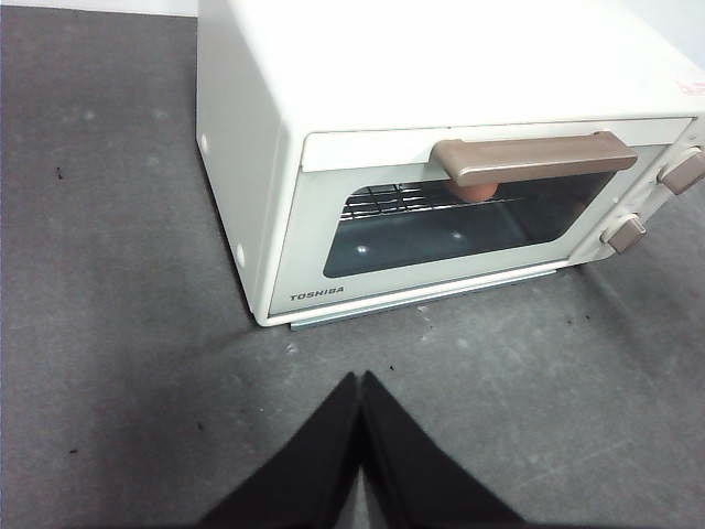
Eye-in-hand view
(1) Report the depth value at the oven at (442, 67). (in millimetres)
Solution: It's about 285 millimetres away.
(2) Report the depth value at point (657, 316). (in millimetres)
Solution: It's about 512 millimetres away.
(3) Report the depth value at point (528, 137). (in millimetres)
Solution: It's about 289 millimetres away.
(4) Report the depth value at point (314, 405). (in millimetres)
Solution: It's about 359 millimetres away.
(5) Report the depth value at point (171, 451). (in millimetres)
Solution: It's about 316 millimetres away.
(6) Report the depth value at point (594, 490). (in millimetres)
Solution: It's about 373 millimetres away.
